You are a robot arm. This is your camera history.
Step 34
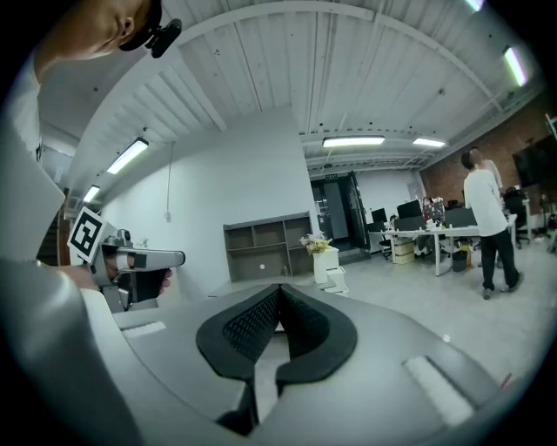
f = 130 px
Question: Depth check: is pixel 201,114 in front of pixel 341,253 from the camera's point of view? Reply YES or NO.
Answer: YES.

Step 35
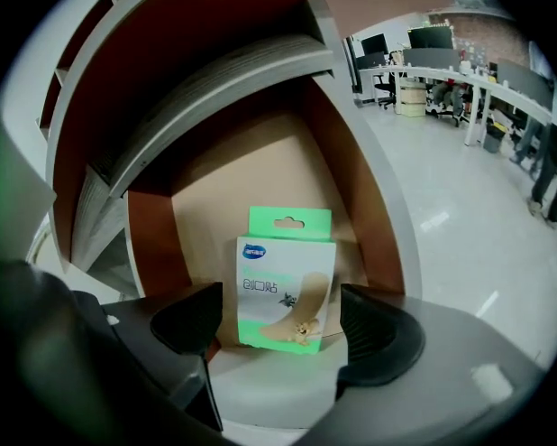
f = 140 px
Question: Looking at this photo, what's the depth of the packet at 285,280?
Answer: 0.09 m.

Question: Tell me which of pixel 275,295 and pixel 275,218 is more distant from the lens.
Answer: Pixel 275,218.

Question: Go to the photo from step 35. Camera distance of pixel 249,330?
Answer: 0.09 m.

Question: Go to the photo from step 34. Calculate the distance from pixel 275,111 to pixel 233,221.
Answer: 1.60 m.

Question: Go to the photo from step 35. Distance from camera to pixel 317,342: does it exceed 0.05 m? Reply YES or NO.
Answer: YES.

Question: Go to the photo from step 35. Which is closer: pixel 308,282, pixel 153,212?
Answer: Pixel 308,282.

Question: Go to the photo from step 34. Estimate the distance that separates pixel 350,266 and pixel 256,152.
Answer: 3.45 m.

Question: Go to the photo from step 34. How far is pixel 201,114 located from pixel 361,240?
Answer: 4.53 m.

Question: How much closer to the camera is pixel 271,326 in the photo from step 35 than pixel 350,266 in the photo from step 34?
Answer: 3.11 m.

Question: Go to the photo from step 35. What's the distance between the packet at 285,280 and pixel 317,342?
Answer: 0.06 m.

